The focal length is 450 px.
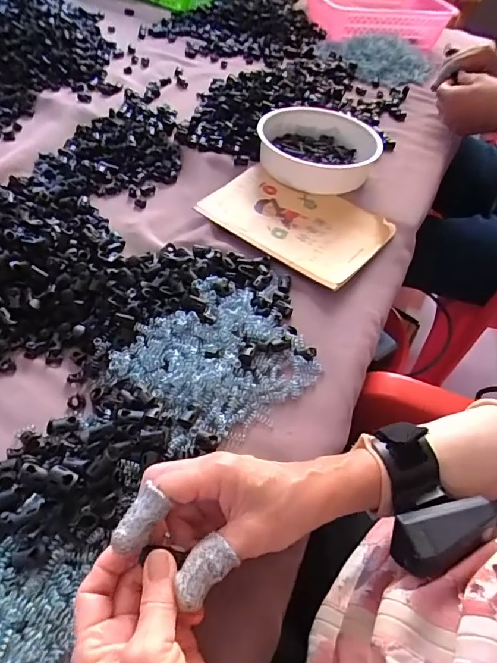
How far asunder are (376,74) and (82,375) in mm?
816

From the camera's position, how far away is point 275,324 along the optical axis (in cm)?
43.8

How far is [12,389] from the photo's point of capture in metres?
0.381

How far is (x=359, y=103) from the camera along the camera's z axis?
78.2 cm

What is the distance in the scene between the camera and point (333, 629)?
33.7 centimetres

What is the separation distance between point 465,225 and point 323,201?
382mm

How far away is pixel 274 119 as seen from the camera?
2.079 feet

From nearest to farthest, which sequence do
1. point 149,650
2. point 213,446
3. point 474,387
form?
point 149,650
point 213,446
point 474,387

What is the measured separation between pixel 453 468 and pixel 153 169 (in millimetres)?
502

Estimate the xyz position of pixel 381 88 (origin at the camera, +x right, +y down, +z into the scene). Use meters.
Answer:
(0.253, -0.462, 0.852)

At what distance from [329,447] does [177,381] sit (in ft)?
0.462

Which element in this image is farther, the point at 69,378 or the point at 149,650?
the point at 69,378

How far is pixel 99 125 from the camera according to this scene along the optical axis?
627mm

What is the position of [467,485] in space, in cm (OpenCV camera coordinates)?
(15.2, 10.7, 31.1)

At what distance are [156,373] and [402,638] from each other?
0.833 feet

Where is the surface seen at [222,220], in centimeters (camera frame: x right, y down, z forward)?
(-3.2, -13.3, 53.9)

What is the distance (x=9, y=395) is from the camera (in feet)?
1.238

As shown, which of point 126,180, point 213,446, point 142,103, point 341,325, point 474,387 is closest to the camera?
point 213,446

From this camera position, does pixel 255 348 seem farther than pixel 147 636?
Yes

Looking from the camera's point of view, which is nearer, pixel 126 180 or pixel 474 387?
pixel 126 180

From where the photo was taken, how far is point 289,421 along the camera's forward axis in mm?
390

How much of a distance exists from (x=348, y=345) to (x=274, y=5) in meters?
0.933

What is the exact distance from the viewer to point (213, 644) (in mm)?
278
